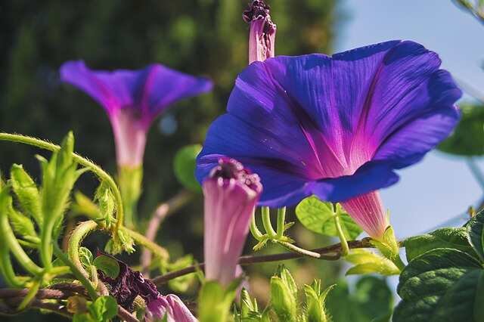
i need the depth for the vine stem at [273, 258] 31.5 cm
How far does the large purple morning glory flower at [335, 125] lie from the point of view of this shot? 31.7 cm
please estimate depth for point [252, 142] 31.7 cm
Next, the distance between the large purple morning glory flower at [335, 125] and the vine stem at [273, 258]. 4.1 cm
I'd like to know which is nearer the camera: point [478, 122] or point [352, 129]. Point [352, 129]
